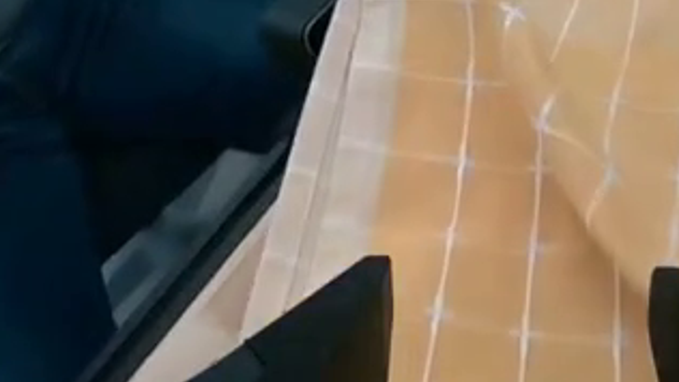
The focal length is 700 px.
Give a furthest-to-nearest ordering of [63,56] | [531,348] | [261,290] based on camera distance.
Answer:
[63,56]
[261,290]
[531,348]

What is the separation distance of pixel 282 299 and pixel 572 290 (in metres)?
0.111

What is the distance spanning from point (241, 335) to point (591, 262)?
0.134 m

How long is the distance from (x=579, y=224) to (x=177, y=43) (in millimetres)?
587

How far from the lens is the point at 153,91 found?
762 mm

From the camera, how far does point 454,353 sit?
0.240m

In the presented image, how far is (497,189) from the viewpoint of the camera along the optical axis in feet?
0.894

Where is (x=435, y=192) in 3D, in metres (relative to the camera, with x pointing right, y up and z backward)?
(0.040, 0.000, -0.282)

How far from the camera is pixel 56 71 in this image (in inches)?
30.69

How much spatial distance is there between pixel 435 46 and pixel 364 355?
0.824 ft

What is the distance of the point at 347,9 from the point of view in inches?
12.48

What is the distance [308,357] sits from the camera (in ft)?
0.239

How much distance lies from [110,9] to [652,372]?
2.300 feet

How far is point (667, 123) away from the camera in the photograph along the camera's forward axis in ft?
0.862

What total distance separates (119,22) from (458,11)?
53.9 cm

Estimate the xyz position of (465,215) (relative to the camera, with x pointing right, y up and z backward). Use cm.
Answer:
(5.0, -1.0, -27.1)

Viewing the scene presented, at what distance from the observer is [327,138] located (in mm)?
307

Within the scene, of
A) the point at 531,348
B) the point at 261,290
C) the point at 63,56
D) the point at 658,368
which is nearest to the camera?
the point at 658,368

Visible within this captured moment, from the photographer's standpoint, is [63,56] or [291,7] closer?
[291,7]

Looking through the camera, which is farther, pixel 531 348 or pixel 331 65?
pixel 331 65

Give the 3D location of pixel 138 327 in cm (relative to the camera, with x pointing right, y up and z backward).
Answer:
(-7.8, -5.4, -29.4)

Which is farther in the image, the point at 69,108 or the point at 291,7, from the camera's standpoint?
the point at 69,108

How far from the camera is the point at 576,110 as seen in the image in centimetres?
27.8
